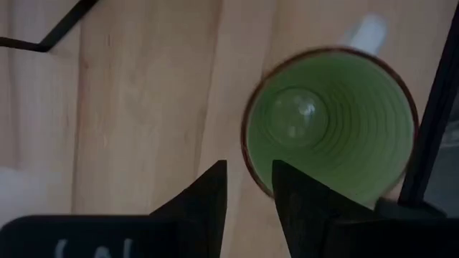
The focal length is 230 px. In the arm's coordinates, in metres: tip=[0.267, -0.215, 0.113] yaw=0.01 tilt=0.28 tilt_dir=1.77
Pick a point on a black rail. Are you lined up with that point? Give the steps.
Black rail: pixel (430, 122)
Spot straight below the gripper: (251, 161)
Gap right in the image ≈ 0.171 m
Gap up in the image ≈ 0.017 m
Image right, in the arm's axes = (cos(yaw), sin(yaw)) = (cos(0.01), sin(0.01)) = (1.000, 0.010)
Image up, in the arm's axes = (-sin(yaw), cos(yaw)) = (-0.010, 1.000)
Move = gap right × image right + gap up × image up = 0.171 × (1.000, 0.010) + 0.017 × (-0.010, 1.000) = (0.171, 0.019) m
Target = tip + move = (0.267, -0.215) + (0.171, 0.019) = (0.438, -0.196) m
Distance to move = √(0.171² + 0.019²) = 0.172 m
Lined up (within 0.02 m)? 0.172 ≥ 0.02, so no
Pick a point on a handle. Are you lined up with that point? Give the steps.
Handle: pixel (368, 34)
Spot straight below the gripper: (251, 161)
Gap right in the image ≈ 0.108 m
Gap up in the image ≈ 0.098 m
Image right, in the arm's axes = (cos(yaw), sin(yaw)) = (cos(0.01), sin(0.01)) = (1.000, 0.010)
Image up, in the arm's axes = (-sin(yaw), cos(yaw)) = (-0.010, 1.000)
Move = gap right × image right + gap up × image up = 0.108 × (1.000, 0.010) + 0.098 × (-0.010, 1.000) = (0.107, 0.099) m
Target = tip + move = (0.267, -0.215) + (0.107, 0.099) = (0.374, -0.116) m
Distance to move = √(0.107² + 0.099²) = 0.146 m
Lined up (within 0.02 m)? 0.146 ≥ 0.02, so no
